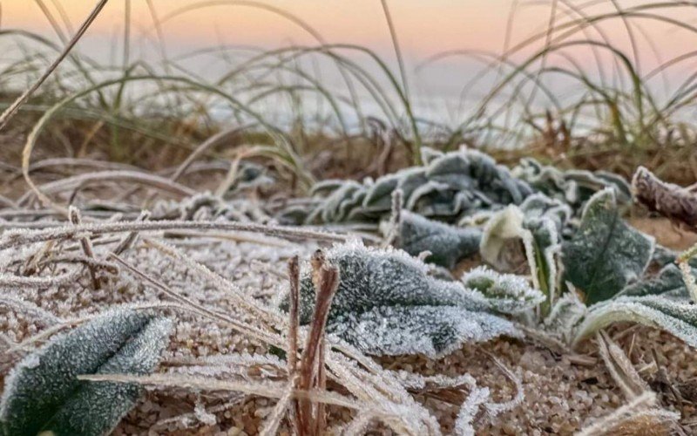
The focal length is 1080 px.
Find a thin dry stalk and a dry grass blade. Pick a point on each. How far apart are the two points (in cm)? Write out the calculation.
Thin dry stalk: pixel (197, 306), depth ≈ 26.3 cm
Dry grass blade: pixel (224, 387), depth ≈ 22.3 cm
Offset in the image plane ≈ 1.8 cm
Depth offset = 26.3 − 22.3 = 4.0 cm
Total distance = √(offset in the image plane² + depth offset²) = √(1.8² + 4.0²) = 4.4 cm
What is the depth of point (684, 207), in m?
0.338
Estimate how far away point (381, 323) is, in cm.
26.9
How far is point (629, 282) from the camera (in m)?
0.331
